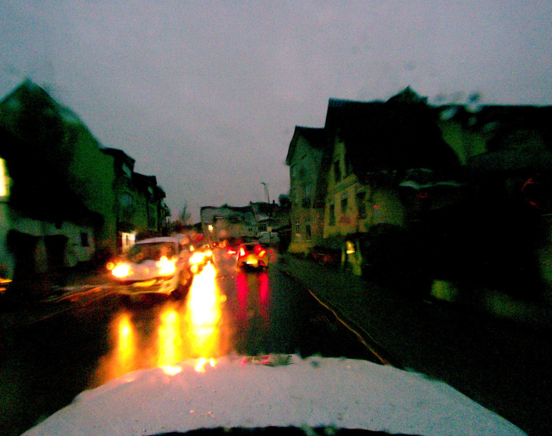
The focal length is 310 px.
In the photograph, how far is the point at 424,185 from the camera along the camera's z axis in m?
13.2

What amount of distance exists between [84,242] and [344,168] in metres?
17.8

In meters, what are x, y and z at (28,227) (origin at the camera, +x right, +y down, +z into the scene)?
(-11.65, 0.46, 14.09)

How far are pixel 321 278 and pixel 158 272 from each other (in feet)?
20.0

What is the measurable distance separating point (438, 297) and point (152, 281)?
7137mm

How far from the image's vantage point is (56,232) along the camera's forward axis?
16604 millimetres

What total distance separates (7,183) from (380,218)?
536 inches

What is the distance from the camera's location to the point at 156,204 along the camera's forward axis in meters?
39.1

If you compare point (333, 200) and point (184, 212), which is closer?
point (333, 200)

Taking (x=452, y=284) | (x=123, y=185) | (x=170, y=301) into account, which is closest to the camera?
(x=452, y=284)

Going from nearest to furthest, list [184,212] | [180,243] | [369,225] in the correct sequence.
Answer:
[180,243] → [369,225] → [184,212]

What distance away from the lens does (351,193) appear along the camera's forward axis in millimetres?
16818

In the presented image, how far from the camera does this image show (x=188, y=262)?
1069 cm

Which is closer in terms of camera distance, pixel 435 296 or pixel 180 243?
pixel 435 296

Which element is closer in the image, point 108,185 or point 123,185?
point 108,185

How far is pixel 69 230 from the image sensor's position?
18.2m

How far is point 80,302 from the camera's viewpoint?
8456 millimetres

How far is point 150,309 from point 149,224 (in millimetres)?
28813

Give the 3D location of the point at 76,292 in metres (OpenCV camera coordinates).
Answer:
(-6.38, 2.36, 9.47)

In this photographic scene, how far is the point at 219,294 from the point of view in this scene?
8.58m

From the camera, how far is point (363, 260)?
45.7ft

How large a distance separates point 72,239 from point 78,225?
4.51ft

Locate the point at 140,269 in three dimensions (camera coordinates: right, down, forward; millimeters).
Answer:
(-3806, 1423, 8388)
